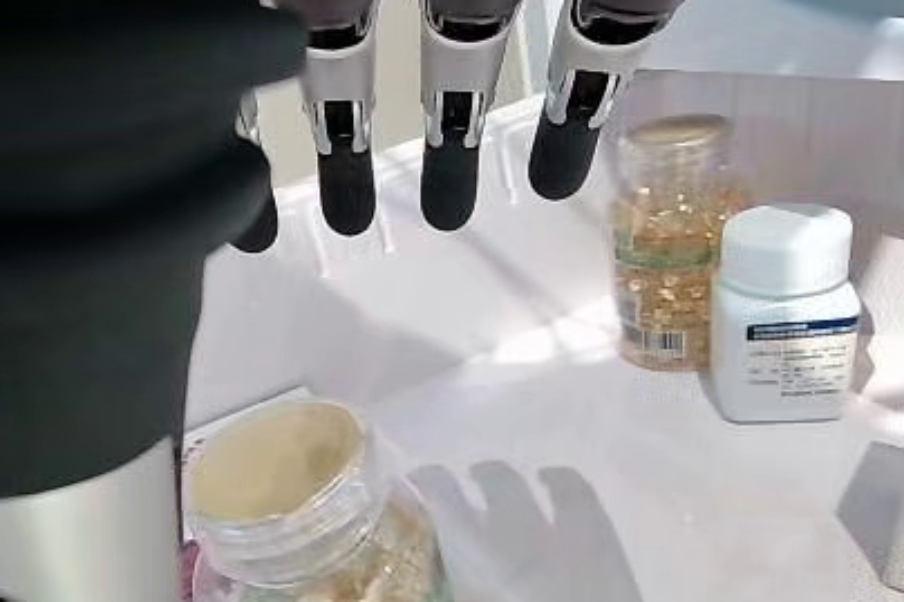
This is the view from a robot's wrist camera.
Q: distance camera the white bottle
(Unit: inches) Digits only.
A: 8.9
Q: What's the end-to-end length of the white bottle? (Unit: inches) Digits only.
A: 3.0
